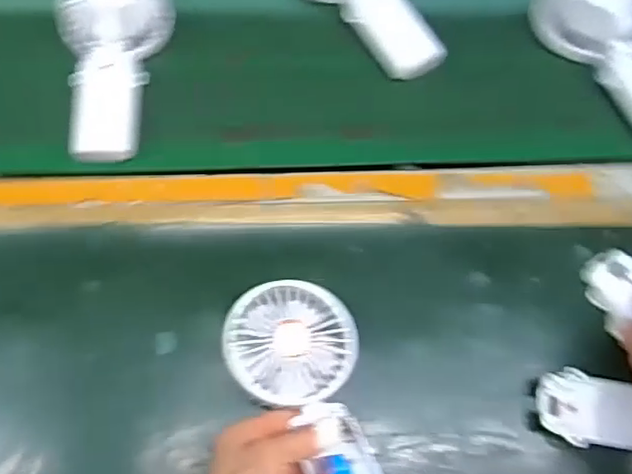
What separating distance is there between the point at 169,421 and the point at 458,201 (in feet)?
0.952

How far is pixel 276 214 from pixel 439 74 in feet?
0.756

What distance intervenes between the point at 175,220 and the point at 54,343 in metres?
0.132

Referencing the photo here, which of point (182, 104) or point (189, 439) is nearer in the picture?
point (189, 439)

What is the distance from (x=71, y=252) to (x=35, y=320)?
5.8cm

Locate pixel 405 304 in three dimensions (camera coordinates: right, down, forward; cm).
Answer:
(6.9, 5.4, 47.8)

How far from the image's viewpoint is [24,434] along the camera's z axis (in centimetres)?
39.7

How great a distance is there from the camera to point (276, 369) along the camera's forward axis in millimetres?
398

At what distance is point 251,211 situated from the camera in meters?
0.486

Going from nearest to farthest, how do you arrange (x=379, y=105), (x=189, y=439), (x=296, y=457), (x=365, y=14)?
(x=296, y=457) → (x=189, y=439) → (x=365, y=14) → (x=379, y=105)

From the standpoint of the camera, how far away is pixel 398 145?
0.632 m

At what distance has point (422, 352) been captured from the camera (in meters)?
0.468

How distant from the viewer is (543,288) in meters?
0.496

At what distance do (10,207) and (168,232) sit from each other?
129 millimetres

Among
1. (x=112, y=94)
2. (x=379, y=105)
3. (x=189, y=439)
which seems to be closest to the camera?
(x=189, y=439)

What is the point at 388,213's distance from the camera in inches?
19.58

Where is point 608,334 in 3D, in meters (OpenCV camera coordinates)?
(0.227, 0.077, 0.492)

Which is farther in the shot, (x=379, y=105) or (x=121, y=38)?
(x=379, y=105)

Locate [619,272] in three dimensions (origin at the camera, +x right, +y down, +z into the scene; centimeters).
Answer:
(23.8, 3.0, 50.2)

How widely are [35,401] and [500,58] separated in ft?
1.595

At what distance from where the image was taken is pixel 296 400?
40.7cm

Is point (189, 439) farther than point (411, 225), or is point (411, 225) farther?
point (411, 225)

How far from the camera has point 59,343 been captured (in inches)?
16.51
